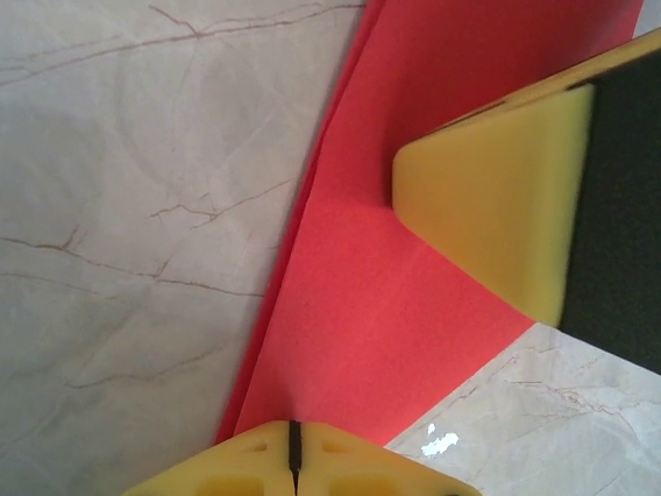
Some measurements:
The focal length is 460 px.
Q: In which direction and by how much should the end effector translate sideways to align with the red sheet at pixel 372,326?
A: right by 1.7 cm
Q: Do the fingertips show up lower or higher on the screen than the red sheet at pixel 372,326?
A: lower
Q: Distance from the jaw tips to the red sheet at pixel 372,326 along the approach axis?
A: 1.9 cm
